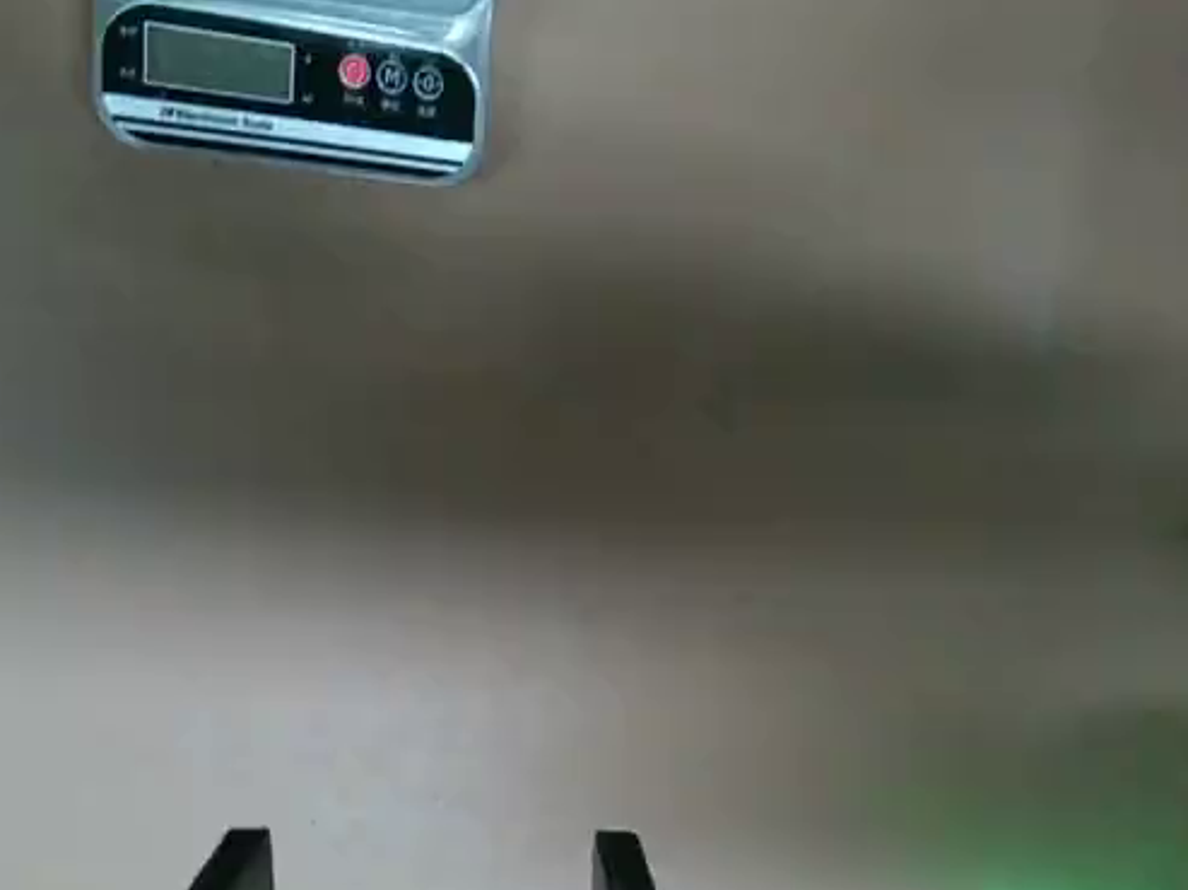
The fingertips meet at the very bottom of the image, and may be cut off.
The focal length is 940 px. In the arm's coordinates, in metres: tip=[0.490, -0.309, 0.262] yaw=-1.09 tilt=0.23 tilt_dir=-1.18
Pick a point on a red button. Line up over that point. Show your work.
Red button: pixel (355, 66)
Spot straight below the gripper: (340, 598)
Offset right in the image ~ 0.009 m
Offset up in the image ~ 0.213 m
Image right, in the arm's axes = (cos(yaw), sin(yaw)) = (cos(-1.09), sin(-1.09)) = (0.462, -0.887)
Image up, in the arm's axes = (-sin(yaw), cos(yaw)) = (0.887, 0.462)
Move = offset right * image right + offset up * image up = 0.009 * (0.462, -0.887) + 0.213 * (0.887, 0.462) = (0.193, 0.090) m
Goal = tip + move = (0.490, -0.309) + (0.193, 0.090) = (0.683, -0.219) m
Distance to move = sqrt(0.193**2 + 0.090**2) = 0.213 m
Already lined up (within 0.02 m)? 0.213 >= 0.02, so no
